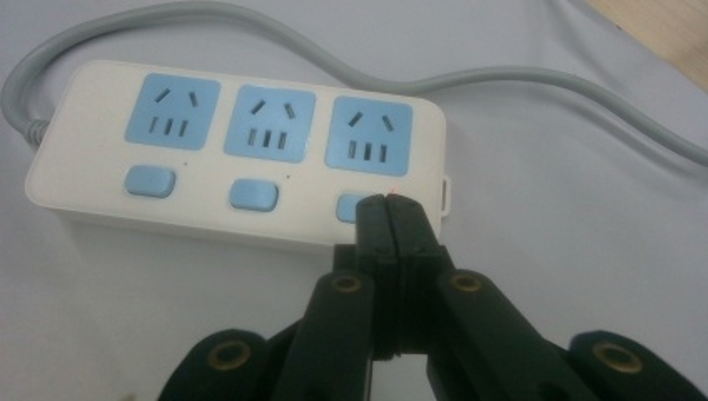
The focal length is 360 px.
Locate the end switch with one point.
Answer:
[349, 204]

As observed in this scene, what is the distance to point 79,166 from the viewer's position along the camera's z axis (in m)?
0.146

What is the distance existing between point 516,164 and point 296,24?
14.4 cm

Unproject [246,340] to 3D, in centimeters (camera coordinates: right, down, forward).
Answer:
(-1.8, 2.3, 6.0)

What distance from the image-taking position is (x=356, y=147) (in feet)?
0.502

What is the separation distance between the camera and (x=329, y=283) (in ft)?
0.240

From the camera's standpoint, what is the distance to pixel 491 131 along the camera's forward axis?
191mm

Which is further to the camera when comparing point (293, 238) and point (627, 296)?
point (627, 296)

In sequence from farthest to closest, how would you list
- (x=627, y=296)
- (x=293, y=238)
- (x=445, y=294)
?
(x=627, y=296), (x=293, y=238), (x=445, y=294)

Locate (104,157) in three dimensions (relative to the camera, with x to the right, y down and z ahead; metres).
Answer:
(-0.102, -0.017, 0.147)

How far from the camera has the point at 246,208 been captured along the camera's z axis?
0.469 feet

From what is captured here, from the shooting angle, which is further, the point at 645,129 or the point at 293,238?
the point at 645,129

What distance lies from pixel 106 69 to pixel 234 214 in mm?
91

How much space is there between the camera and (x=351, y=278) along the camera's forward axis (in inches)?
2.95

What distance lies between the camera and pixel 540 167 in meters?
0.186

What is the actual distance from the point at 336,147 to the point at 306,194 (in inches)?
0.94

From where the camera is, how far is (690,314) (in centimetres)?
16.7

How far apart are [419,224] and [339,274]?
0.027m
